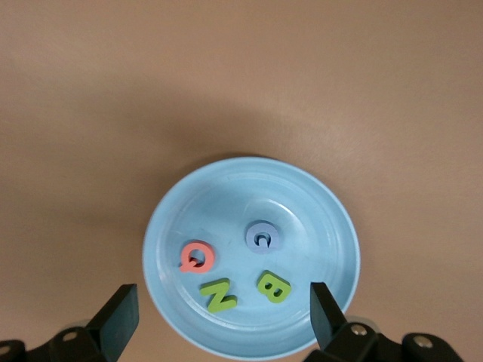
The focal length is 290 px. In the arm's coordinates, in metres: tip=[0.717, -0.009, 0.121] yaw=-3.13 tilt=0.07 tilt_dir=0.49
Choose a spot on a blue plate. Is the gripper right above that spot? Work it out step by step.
Blue plate: pixel (234, 194)
Where the gripper would land: (238, 226)
Error right in the image ~ -0.004 m
Error up in the image ~ 0.032 m
Image right, in the arm's axes = (cos(yaw), sin(yaw)) = (cos(-3.13), sin(-3.13)) = (-1.000, -0.012)
Image up, in the arm's axes = (-sin(yaw), cos(yaw)) = (0.012, -1.000)
Move = error right * image right + error up * image up = -0.004 * (-1.000, -0.012) + 0.032 * (0.012, -1.000) = (0.004, -0.032) m
New position = tip + move = (0.717, -0.009) + (0.004, -0.032) = (0.721, -0.041) m
Length of the move = sqrt(0.004**2 + (-0.032)**2) = 0.032 m
Lined up (within 0.02 m)? 0.032 >= 0.02, so no
